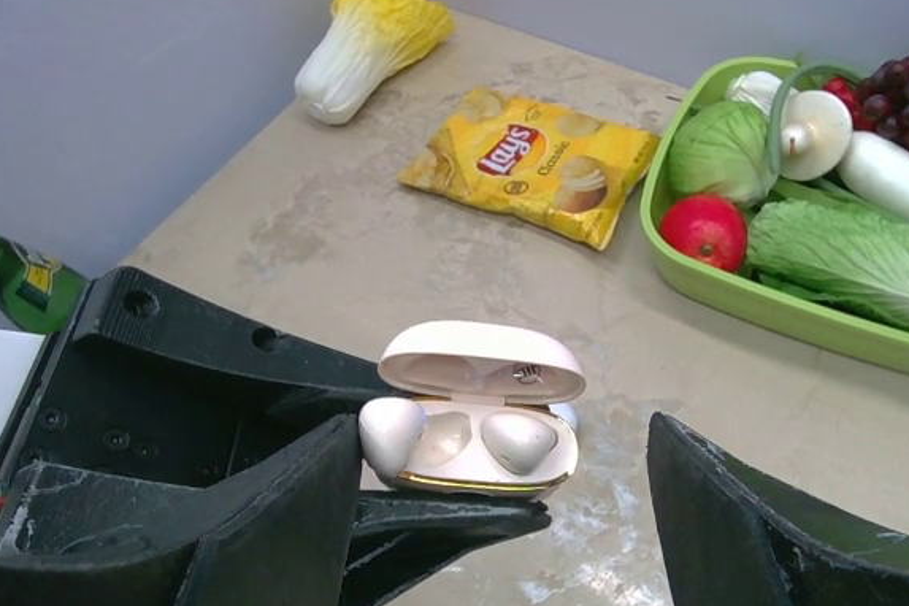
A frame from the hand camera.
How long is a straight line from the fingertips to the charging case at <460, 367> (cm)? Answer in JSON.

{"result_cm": 2.2}

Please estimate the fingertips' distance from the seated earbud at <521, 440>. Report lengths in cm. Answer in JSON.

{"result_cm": 0.8}

